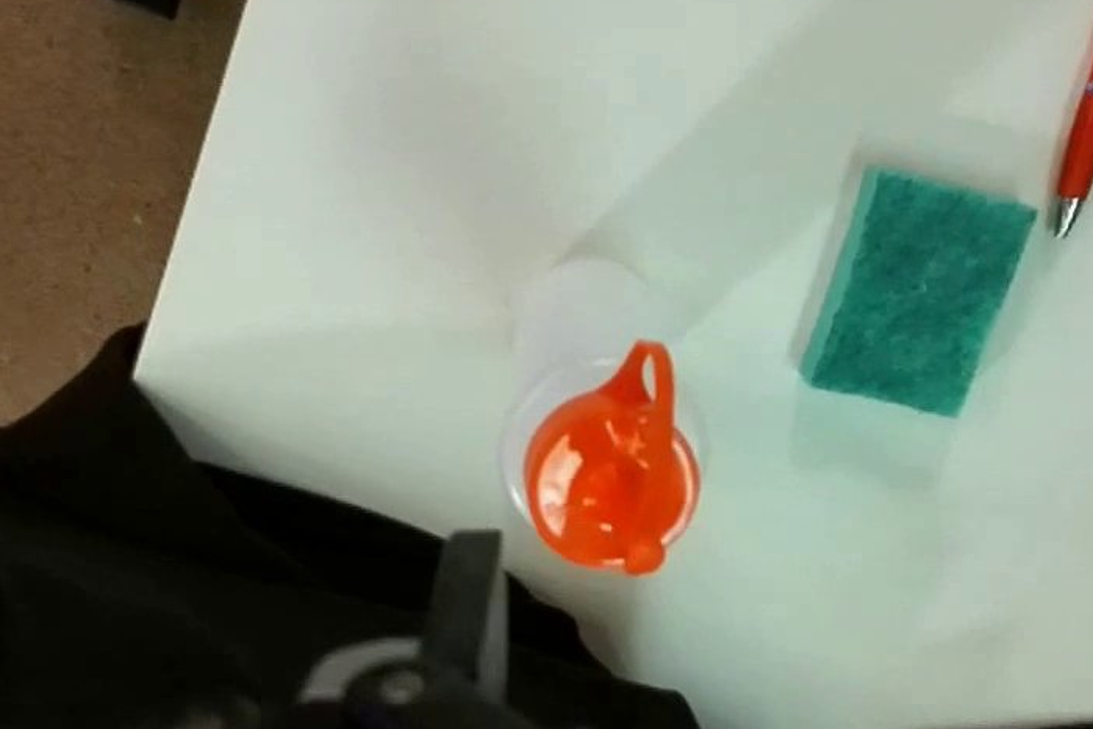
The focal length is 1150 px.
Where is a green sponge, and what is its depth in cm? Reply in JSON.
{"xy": [931, 255], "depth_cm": 41.4}
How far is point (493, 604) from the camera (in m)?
0.135
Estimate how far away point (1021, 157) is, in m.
0.415
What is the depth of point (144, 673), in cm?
42.0
